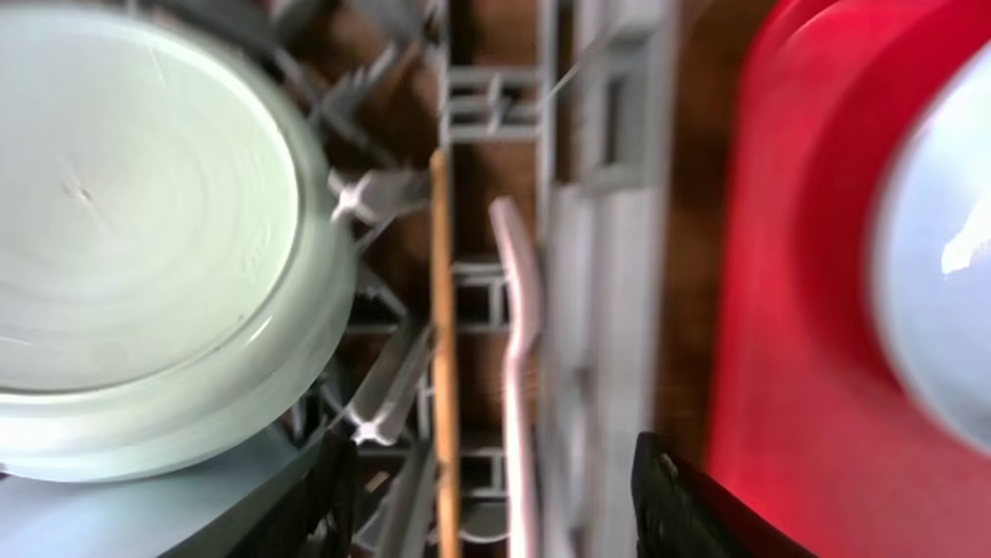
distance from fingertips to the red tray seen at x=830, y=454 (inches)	8
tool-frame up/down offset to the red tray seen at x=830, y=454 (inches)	4 down
